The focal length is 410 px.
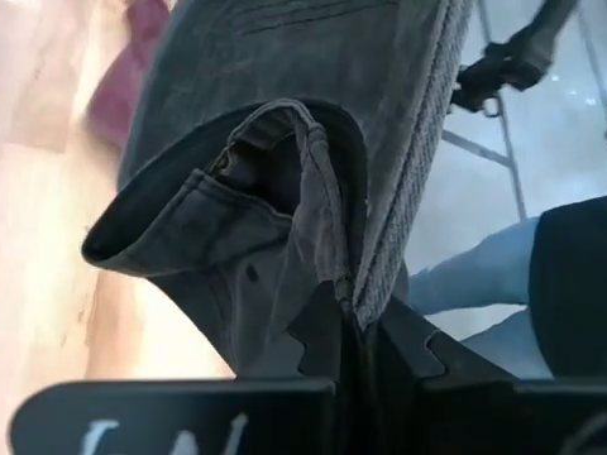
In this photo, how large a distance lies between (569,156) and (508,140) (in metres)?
0.751

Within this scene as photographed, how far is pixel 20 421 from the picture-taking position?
0.115 ft

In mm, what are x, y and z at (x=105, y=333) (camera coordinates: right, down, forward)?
(-180, 96, 374)

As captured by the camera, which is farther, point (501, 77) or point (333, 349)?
point (501, 77)

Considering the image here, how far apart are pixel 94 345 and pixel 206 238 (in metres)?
0.262

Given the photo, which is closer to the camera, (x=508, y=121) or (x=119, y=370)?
(x=119, y=370)

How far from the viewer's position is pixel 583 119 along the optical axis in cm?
330.1

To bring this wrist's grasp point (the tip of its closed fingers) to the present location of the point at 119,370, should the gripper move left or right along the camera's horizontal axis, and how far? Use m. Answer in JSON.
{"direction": "left", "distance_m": 0.179}

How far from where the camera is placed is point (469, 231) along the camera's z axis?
2147mm

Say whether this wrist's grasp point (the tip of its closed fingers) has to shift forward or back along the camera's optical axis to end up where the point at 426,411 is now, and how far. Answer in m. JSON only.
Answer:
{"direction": "back", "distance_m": 0.053}

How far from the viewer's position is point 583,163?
3.071 metres

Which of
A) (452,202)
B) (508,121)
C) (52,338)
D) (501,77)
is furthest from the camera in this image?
(508,121)

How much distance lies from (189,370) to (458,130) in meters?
2.350

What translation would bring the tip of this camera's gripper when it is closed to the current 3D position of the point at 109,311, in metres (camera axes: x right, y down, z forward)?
(-0.192, 0.058, 0.272)

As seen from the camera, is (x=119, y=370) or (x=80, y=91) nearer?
(x=119, y=370)

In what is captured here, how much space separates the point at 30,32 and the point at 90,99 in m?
0.087

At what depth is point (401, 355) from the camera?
0.066 meters

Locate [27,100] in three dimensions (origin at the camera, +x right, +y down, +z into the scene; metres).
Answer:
(-0.266, -0.123, 0.399)

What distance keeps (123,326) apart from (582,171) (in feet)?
11.572

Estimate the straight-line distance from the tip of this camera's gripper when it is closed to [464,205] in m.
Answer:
2.266

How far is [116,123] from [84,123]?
0.154 ft

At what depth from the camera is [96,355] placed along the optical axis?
1.197 feet

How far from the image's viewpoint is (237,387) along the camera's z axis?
0.116 feet

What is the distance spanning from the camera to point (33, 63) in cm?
41.1

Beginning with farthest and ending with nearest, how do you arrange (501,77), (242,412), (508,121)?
(508,121)
(501,77)
(242,412)

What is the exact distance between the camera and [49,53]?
422 mm

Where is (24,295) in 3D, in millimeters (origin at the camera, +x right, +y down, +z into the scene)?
(-238, 58, 351)
